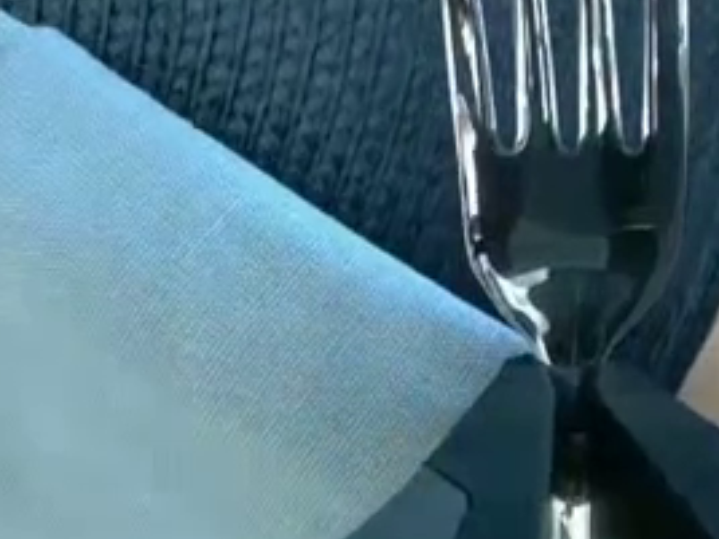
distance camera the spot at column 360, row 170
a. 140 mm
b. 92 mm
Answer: a
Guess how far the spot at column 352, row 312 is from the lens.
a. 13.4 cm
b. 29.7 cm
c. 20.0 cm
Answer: a
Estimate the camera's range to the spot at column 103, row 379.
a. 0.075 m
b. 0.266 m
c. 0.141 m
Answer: c
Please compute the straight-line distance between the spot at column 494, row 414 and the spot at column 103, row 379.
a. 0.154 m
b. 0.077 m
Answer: b
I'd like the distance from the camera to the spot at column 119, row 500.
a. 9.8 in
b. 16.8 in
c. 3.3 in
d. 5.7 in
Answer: d
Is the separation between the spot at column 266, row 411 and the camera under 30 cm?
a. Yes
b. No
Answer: a
